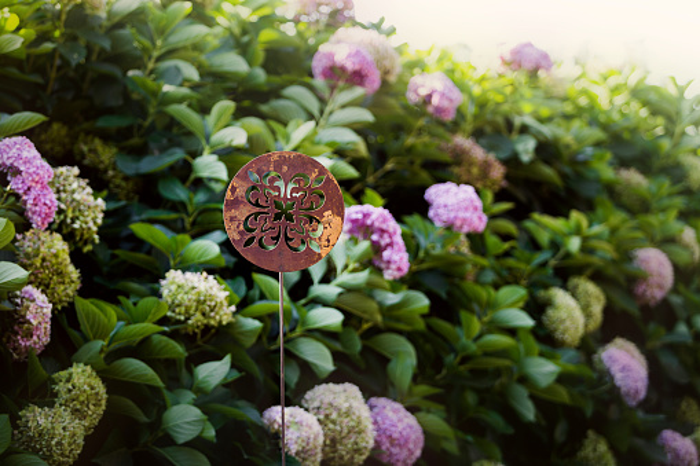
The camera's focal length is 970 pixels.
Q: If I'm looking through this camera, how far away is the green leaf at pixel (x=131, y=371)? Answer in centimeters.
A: About 160.3 centimeters
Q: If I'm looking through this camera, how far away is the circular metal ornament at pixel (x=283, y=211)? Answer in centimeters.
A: About 159.8 centimeters
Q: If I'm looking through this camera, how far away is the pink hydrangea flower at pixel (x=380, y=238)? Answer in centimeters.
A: About 186.8 centimeters
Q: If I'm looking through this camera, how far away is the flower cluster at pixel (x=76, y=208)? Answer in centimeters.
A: About 170.0 centimeters
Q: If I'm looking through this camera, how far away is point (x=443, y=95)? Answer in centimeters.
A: About 233.5 centimeters
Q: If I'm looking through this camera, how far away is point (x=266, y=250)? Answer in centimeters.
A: About 157.3 centimeters
